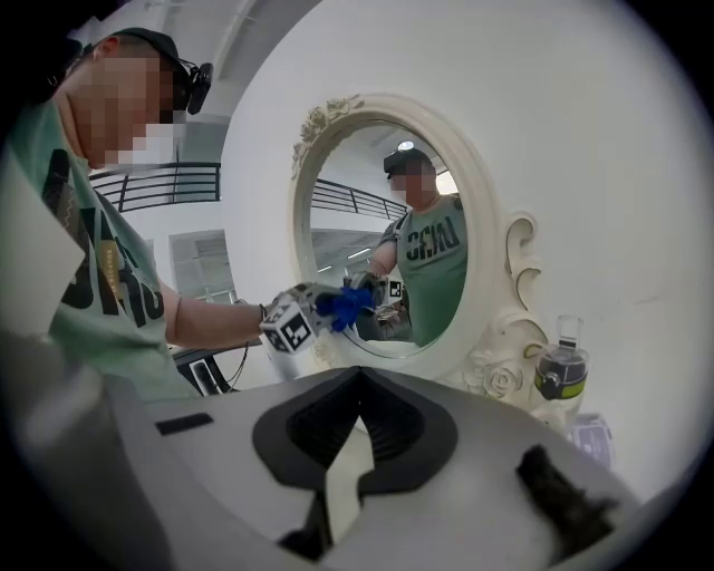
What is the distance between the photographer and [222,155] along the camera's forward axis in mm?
1566

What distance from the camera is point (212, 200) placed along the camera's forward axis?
1.911m

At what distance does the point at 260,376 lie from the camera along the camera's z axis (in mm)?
668

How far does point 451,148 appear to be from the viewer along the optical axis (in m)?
0.172

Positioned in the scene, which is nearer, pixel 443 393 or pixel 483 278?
pixel 443 393

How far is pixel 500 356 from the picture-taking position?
0.191m

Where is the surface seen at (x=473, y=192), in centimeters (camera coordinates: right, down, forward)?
(14.1, -11.6, 17.1)

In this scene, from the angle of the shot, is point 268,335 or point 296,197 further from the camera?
point 296,197

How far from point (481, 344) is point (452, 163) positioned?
25.2 cm

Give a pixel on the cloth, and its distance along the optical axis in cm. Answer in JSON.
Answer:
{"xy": [345, 302], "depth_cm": 38.3}

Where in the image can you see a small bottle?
(561, 373)

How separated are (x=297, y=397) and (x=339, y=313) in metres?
0.316

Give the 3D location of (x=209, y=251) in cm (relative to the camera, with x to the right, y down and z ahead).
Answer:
(-263.7, -59.8, 236.0)

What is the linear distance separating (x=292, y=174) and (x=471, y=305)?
0.517m

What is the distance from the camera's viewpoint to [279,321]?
0.277 meters

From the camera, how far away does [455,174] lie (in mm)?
180

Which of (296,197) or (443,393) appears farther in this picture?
(296,197)

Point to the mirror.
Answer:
[385,180]

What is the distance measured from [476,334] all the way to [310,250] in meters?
0.454

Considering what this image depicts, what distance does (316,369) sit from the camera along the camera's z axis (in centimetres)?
59.0
